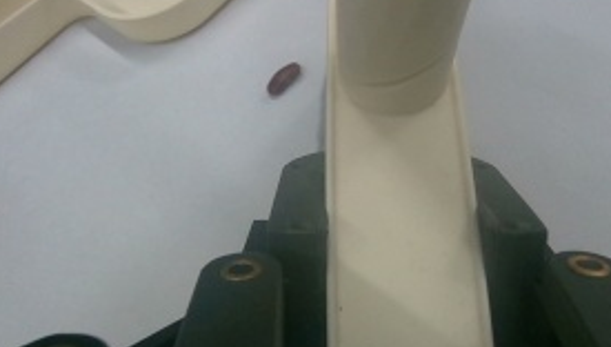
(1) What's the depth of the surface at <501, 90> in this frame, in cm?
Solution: Around 18.3 centimeters.
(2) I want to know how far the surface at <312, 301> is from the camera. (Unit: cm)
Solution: Around 7.9 centimeters.
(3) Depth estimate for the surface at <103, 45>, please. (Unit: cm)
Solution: Around 25.8 centimeters.
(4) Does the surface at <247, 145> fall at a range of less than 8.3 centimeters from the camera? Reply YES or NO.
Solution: NO.
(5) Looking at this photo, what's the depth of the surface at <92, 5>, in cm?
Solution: Around 24.6 centimeters.
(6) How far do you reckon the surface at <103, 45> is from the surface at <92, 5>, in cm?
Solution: Around 2.0 centimeters.
